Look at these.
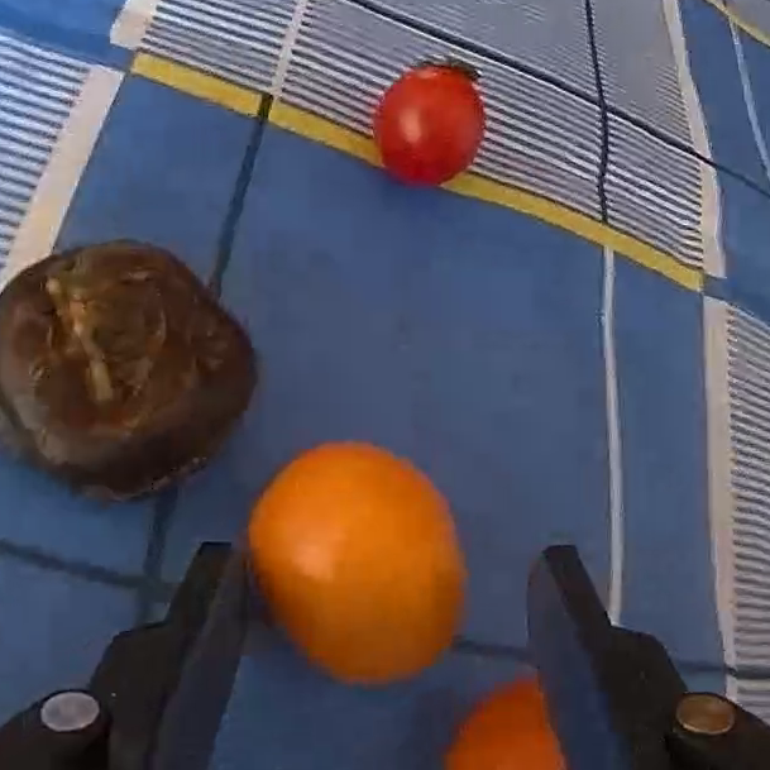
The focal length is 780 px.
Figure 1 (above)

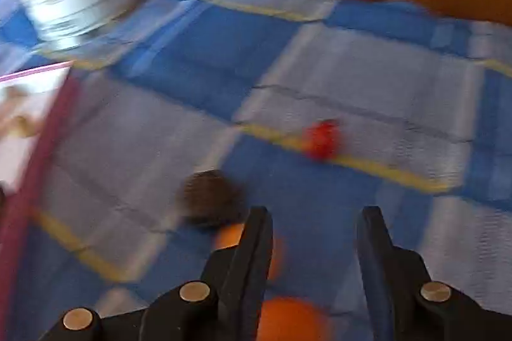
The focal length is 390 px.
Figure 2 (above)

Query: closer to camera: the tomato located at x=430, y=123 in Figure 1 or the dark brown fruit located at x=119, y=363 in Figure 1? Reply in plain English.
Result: When the tomato located at x=430, y=123 in Figure 1 and the dark brown fruit located at x=119, y=363 in Figure 1 are compared by distance to the camera, the closer is the dark brown fruit.
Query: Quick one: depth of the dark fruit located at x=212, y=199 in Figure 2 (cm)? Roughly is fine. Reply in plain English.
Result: The depth of the dark fruit located at x=212, y=199 in Figure 2 is 24 cm.
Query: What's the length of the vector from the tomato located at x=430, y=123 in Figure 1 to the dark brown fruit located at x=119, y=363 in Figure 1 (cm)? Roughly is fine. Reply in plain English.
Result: Measured point to point, the tomato located at x=430, y=123 in Figure 1 and the dark brown fruit located at x=119, y=363 in Figure 1 are 9 cm apart.
